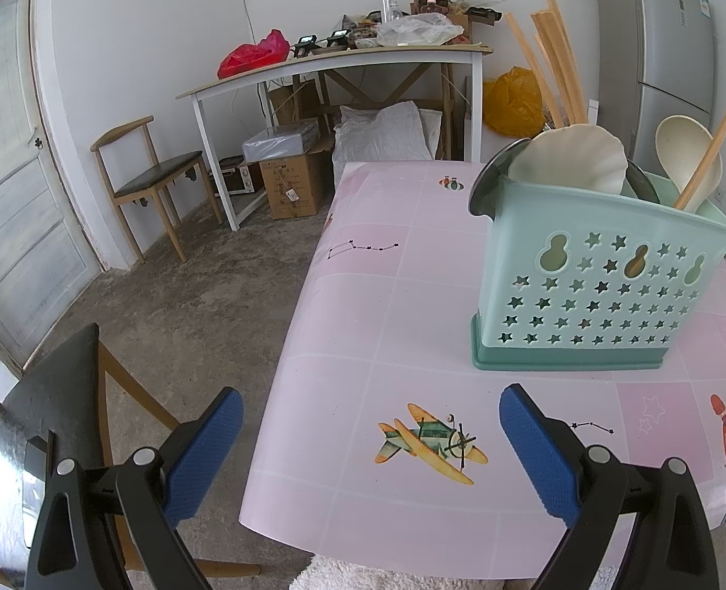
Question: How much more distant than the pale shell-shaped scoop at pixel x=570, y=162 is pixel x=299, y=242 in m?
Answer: 1.17m

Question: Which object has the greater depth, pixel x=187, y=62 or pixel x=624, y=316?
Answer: Pixel x=187, y=62

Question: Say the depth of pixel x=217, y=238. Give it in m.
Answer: 1.42m

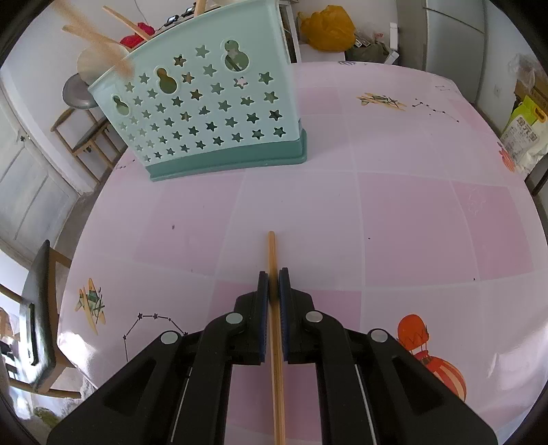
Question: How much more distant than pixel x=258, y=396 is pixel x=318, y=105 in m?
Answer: 0.14m

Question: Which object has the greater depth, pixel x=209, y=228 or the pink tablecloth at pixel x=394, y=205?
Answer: Pixel x=209, y=228

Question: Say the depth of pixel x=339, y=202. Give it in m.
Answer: 0.15m

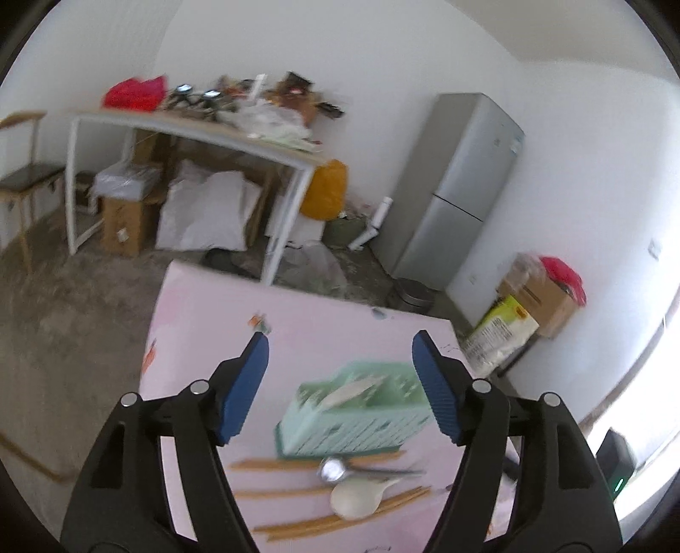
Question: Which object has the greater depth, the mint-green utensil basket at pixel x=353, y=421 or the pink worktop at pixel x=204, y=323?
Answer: The pink worktop

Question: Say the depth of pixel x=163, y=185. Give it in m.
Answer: 1.09m

